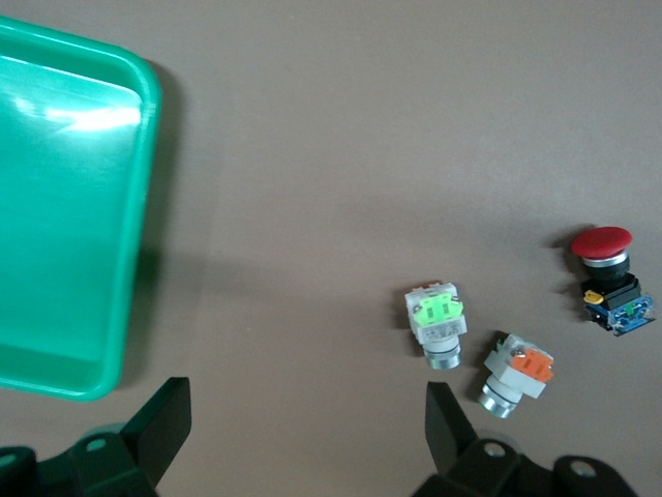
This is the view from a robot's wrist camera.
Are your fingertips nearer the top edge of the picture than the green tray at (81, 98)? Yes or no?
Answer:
No.
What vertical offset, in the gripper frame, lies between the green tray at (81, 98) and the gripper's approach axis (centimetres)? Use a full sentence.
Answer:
Aligning the fingers with the green tray, as seen in the wrist camera, takes a vertical move of 16 centimeters up.
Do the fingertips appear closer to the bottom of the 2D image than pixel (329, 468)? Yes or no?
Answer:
No.
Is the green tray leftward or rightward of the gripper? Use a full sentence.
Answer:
Horizontally, the green tray is offset from the gripper to the left.
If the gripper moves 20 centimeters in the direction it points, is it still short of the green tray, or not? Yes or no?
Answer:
no
